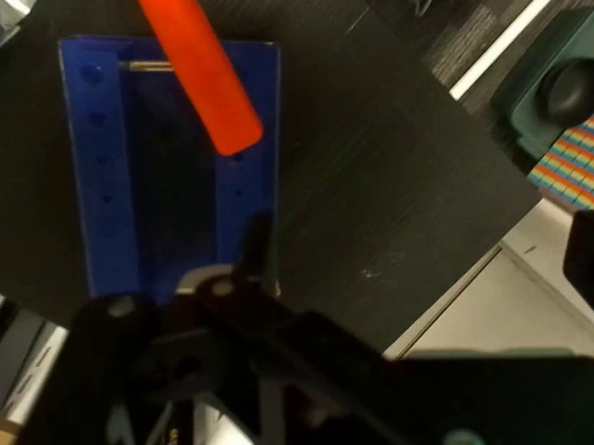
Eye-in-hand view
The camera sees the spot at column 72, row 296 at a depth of 15.3in.
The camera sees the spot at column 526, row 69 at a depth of 48.8in.
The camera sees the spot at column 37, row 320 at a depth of 46.4in.
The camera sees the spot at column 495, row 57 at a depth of 50.4in.
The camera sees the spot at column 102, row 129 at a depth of 10.7in.
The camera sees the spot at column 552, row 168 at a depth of 50.6in.
